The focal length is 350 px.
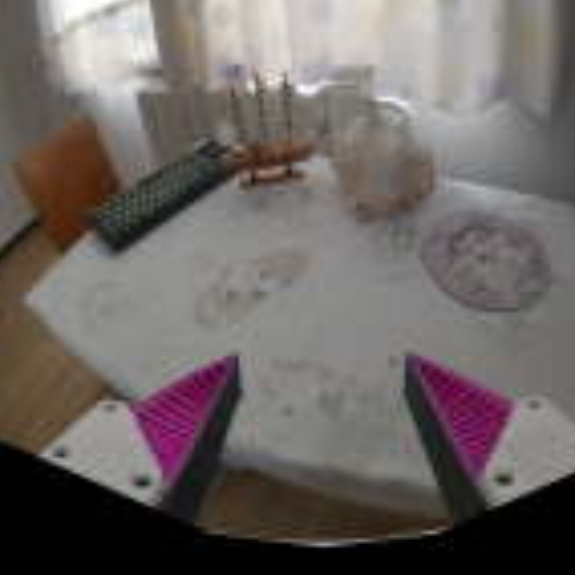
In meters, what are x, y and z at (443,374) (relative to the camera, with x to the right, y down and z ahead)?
(0.061, 0.037, 0.131)

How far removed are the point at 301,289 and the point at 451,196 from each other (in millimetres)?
358

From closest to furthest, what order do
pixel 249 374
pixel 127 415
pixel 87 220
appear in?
pixel 127 415
pixel 249 374
pixel 87 220

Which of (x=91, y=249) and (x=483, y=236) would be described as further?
(x=91, y=249)

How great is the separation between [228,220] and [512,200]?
557mm

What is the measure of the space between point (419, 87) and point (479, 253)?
0.432 meters

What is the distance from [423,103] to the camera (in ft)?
2.285

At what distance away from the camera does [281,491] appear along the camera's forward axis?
38.70 inches

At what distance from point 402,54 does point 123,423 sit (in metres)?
0.822

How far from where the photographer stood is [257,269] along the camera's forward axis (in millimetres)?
550

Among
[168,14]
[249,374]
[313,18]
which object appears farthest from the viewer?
[168,14]

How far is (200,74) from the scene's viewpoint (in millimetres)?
855

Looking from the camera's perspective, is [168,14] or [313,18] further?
[168,14]

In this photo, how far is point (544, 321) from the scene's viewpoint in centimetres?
40.6

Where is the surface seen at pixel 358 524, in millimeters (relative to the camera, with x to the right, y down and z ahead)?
(184, 737, 875)

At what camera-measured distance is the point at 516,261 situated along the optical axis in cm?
48.5

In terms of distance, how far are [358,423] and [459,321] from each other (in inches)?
7.67

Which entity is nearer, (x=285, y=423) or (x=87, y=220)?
(x=285, y=423)

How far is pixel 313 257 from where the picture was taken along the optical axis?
552 millimetres

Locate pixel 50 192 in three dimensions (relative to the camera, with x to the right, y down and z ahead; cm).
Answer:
(-78.9, -26.5, 93.6)

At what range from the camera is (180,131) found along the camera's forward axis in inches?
42.52

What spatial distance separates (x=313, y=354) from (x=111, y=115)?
5.048 feet

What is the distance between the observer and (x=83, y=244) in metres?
0.645
